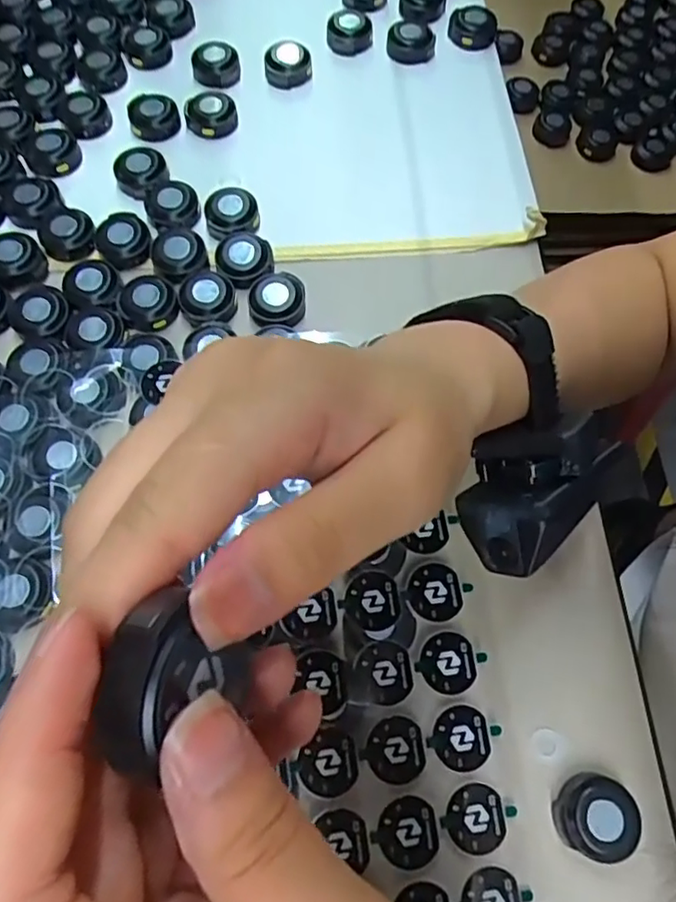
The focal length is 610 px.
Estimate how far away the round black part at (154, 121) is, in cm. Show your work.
Endpoints: (128, 118), (180, 118)
Physical size ≈ 3.2 cm
Size in the image = 180 − 128 = 52 px
Depth = focal length × physical size ÷ size in the image = 610 × 3.2 ÷ 52 = 37.5 cm
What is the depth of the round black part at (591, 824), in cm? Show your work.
Endpoints: (596, 773), (596, 861)
Physical size ≈ 3.4 cm
Size in the image = 861 − 773 = 88 px
Depth = focal length × physical size ÷ size in the image = 610 × 3.4 ÷ 88 = 23.6 cm
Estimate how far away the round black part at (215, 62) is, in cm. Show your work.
Endpoints: (191, 64), (240, 64)
Physical size ≈ 3.0 cm
Size in the image = 240 − 191 = 49 px
Depth = focal length × physical size ÷ size in the image = 610 × 3.0 ÷ 49 = 37.3 cm
